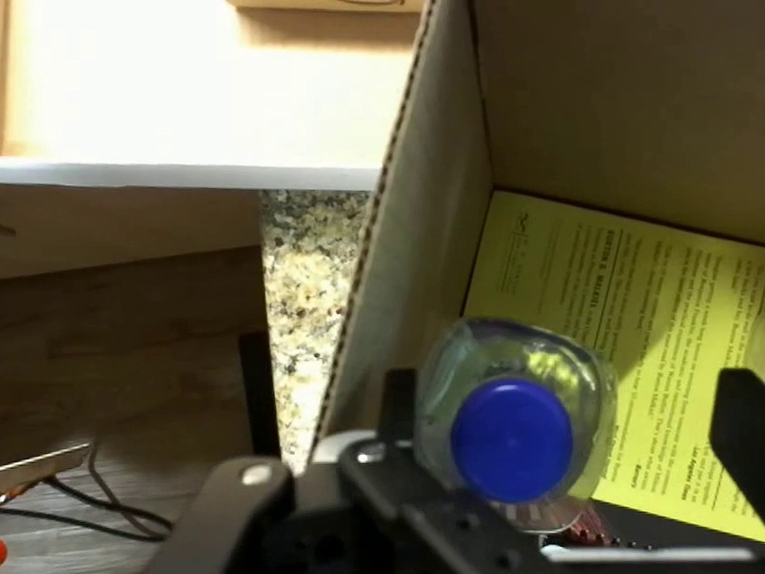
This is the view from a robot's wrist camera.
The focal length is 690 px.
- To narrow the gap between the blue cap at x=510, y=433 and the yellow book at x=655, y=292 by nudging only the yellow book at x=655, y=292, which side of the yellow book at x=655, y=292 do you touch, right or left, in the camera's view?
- Right.
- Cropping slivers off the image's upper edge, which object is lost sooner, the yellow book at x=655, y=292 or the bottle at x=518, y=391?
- The yellow book.
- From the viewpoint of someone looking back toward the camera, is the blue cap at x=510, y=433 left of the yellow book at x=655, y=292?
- No.
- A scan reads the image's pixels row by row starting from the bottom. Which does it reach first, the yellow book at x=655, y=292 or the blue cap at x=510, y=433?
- The blue cap.
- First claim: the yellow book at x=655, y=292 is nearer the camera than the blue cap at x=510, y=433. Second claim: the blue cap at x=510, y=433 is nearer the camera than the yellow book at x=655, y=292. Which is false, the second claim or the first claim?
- The first claim.
